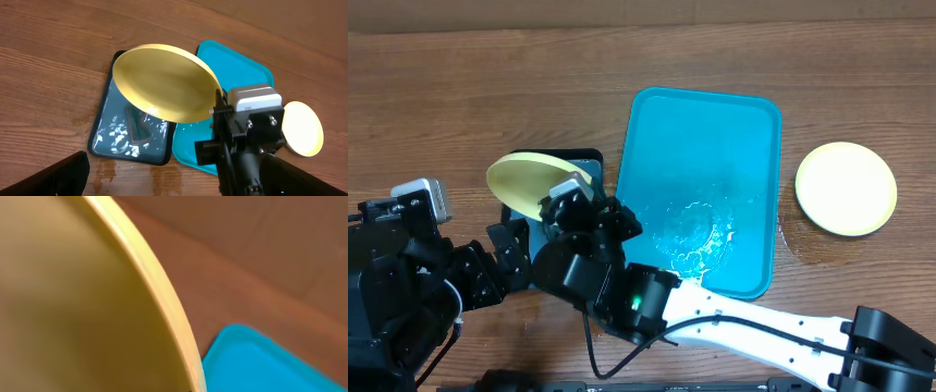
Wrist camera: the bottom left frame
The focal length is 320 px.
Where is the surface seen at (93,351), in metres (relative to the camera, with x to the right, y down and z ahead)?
(-0.029, 0.021, 0.122)

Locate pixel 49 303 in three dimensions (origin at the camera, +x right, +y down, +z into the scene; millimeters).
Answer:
(-45, 3, 124)

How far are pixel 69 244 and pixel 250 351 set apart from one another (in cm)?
37.4

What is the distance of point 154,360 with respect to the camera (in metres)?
0.11

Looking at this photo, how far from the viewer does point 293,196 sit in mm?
499

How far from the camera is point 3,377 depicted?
0.15 metres

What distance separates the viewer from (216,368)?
15.83 inches

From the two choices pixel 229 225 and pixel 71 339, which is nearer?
pixel 71 339

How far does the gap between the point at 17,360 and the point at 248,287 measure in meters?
0.46

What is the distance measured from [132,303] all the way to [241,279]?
478 mm

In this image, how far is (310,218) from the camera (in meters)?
0.51

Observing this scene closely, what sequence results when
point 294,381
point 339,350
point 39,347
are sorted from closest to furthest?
1. point 39,347
2. point 294,381
3. point 339,350

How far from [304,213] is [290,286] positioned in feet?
0.47

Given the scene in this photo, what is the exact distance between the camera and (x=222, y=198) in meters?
0.54

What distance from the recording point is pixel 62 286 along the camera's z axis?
0.388ft

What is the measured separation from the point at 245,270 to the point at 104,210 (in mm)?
523

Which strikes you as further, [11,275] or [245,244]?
[245,244]

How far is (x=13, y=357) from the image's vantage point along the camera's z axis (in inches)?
5.55

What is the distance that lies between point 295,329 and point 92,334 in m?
0.46

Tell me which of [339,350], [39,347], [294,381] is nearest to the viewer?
[39,347]

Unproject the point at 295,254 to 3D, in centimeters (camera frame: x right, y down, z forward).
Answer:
(21.7, -7.1, 55.5)

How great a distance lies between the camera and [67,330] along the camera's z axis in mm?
125

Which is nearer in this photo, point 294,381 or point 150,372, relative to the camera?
point 150,372
